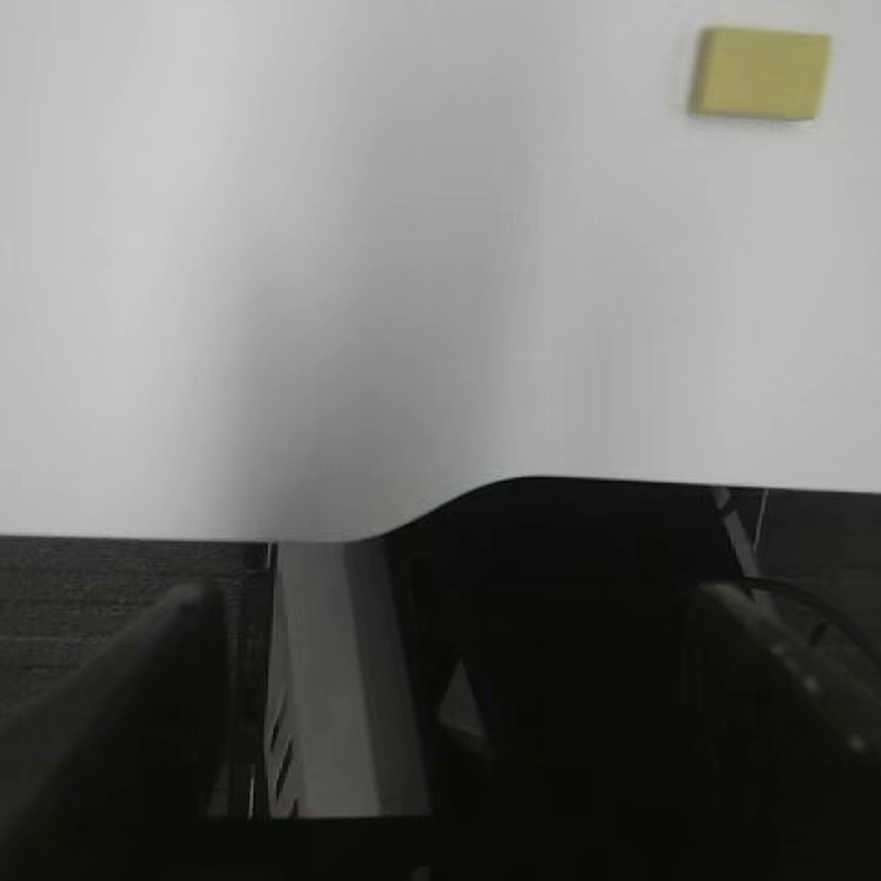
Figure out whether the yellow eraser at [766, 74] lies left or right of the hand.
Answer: right
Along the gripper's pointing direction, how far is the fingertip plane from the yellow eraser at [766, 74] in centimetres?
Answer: 14.3
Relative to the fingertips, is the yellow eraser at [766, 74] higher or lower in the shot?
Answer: higher
